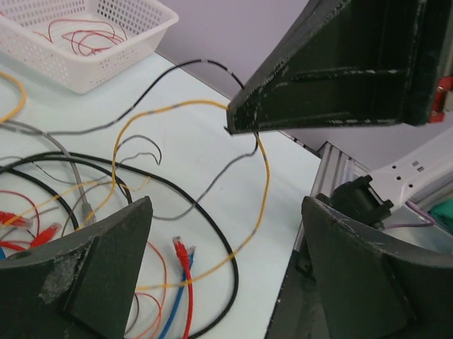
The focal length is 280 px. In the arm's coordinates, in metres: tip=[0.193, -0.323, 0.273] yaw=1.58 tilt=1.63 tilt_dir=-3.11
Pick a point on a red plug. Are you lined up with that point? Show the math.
Red plug: at (51, 232)
Spot straight below the gripper: (147, 327)
Gap right in the image: about -0.140 m
Gap up in the image: about 0.091 m
Image right, in the arm's axes = (cos(yaw), sin(yaw)) = (cos(1.58), sin(1.58)) = (-0.009, 1.000)
Image up, in the arm's axes = (-sin(yaw), cos(yaw)) = (-1.000, -0.009)
Move = gap right * image right + gap up * image up = -0.140 * (-0.009, 1.000) + 0.091 * (-1.000, -0.009) = (-0.090, -0.141) m
Goal = tip + move = (0.193, -0.323) + (-0.090, -0.141) = (0.103, -0.464) m
Distance to move = sqrt((-0.090)^2 + (-0.141)^2) = 0.167 m
Lined up (within 0.02 m)? 0.167 >= 0.02, so no
